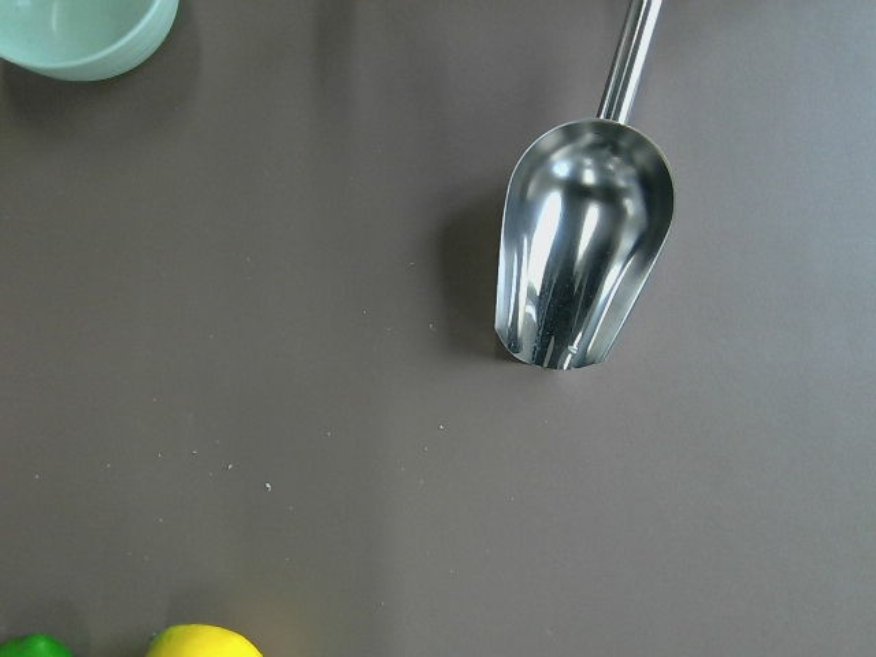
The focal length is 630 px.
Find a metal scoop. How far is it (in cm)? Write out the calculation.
Pixel: (589, 201)
Edges: (514, 173), (673, 193)
Size in pixels = sqrt((673 - 514)**2 + (193 - 173)**2) = 160 px
True size ~ 9.0 cm
Distance from the camera = focal length * true size / size in pixels = 630 * 9.0 / 160 = 35.4 cm
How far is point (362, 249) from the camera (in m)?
0.41
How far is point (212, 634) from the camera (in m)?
0.35
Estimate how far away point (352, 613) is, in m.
0.38
